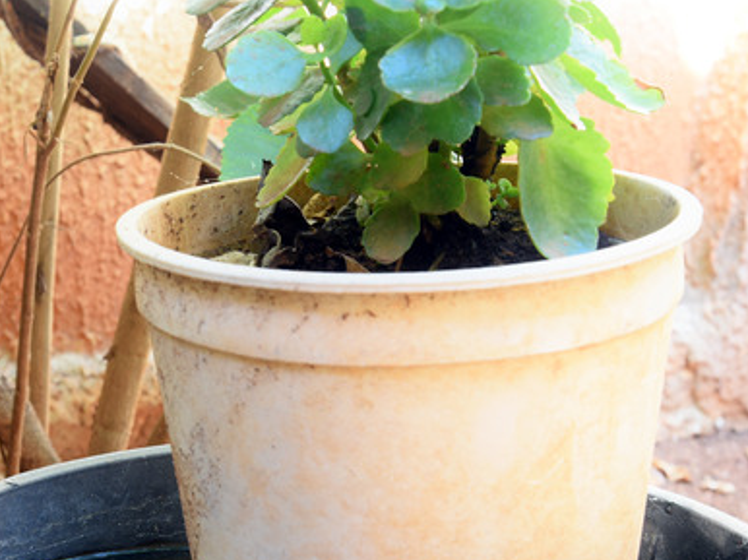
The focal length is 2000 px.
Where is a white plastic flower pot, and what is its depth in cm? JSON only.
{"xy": [409, 471], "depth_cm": 69.9}
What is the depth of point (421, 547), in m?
0.709
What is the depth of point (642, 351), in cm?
71.3
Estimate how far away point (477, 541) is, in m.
0.707
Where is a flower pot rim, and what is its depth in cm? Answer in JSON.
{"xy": [407, 280], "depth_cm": 67.1}
